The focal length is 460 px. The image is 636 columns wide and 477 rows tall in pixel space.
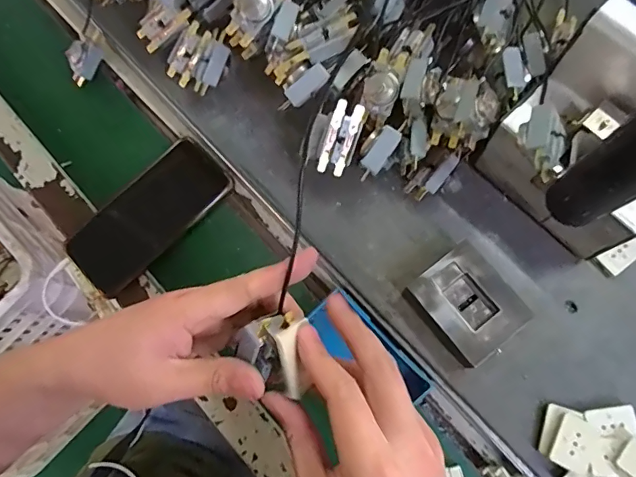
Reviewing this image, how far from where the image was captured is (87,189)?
0.469 m

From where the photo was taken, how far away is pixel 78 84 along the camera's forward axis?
494 millimetres

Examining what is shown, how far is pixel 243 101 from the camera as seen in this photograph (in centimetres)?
44.6

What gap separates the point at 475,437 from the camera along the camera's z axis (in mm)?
388

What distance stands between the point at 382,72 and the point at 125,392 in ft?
0.945

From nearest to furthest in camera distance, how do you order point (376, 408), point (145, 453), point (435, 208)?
1. point (376, 408)
2. point (435, 208)
3. point (145, 453)

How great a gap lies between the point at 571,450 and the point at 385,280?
18.5cm

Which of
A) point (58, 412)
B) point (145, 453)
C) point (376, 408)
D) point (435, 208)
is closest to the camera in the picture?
point (376, 408)

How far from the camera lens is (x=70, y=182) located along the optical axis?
0.471 meters

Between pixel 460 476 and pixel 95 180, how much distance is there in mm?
435

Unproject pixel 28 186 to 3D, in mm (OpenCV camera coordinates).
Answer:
(-294, -53, 472)

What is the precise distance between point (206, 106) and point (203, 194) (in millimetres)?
88

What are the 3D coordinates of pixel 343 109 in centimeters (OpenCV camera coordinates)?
(2.1, -10.5, 37.7)

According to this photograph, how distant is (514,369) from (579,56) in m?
0.241

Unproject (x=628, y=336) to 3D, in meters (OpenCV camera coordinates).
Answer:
(0.251, 0.080, 0.376)

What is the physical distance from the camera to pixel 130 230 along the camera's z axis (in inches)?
17.22

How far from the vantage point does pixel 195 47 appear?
17.20 inches

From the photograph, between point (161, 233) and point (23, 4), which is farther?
point (23, 4)

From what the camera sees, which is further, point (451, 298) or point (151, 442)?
point (151, 442)

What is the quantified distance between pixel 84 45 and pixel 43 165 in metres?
0.129

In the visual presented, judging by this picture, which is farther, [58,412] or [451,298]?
[451,298]

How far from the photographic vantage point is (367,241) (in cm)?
41.0

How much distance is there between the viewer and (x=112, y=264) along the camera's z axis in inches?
17.04
